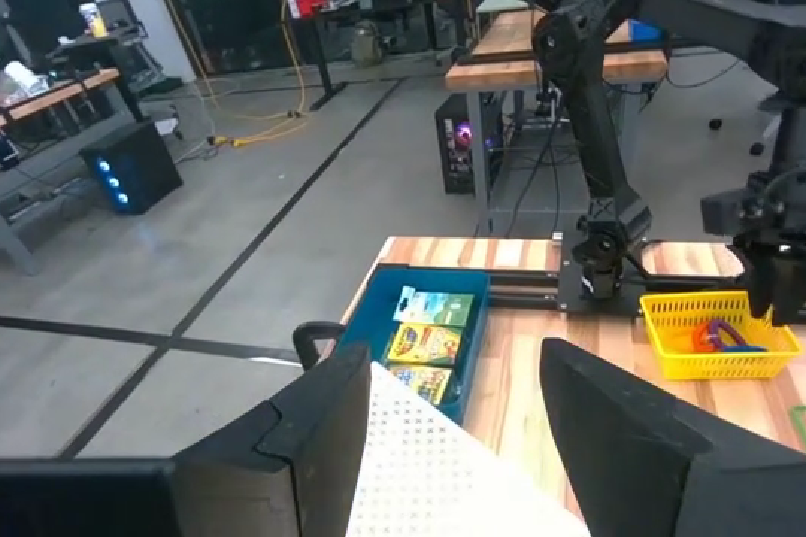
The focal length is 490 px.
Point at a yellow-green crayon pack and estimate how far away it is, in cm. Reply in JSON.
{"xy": [424, 343], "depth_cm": 69.7}
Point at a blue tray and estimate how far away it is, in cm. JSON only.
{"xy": [372, 325], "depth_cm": 74.1}
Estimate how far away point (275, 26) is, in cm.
495.3
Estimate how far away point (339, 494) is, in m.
0.08
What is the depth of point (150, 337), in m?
2.25
